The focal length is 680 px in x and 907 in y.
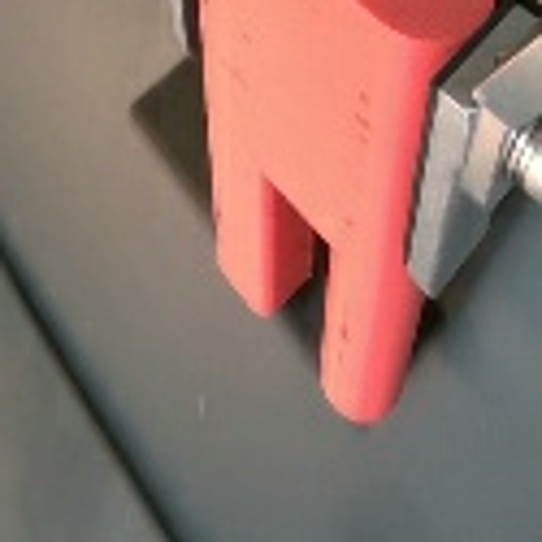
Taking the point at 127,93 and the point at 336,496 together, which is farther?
the point at 127,93

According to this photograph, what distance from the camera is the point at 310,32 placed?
0.403 feet

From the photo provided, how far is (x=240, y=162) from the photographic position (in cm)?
16.4

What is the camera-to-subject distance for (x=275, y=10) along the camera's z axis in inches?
5.04

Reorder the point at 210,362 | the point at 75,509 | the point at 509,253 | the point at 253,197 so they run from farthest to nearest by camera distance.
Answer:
1. the point at 75,509
2. the point at 210,362
3. the point at 509,253
4. the point at 253,197

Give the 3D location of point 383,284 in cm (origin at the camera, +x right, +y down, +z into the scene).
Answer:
(2.4, 0.2, 14.6)

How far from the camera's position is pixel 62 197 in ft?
1.074

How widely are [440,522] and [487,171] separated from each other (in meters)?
0.155

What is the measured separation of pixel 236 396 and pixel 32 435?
0.106 meters

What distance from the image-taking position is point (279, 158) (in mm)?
150

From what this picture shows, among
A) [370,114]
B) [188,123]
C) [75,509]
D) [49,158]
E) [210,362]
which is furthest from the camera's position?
[49,158]

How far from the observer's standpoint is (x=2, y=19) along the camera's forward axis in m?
0.337

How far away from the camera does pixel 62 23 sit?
0.313 metres

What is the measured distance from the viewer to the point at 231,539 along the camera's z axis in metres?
0.293

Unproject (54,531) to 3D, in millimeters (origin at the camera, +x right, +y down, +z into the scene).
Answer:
(-97, 87, 306)

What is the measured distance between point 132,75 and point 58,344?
113 millimetres

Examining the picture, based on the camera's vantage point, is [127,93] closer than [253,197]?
No

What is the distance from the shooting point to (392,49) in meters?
0.109

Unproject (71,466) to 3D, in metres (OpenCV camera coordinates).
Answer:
(-0.092, 0.067, 0.315)

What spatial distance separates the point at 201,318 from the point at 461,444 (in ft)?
0.375

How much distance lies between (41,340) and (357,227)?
0.239 m

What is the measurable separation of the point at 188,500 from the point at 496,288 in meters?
0.159

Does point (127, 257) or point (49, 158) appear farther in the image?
point (49, 158)
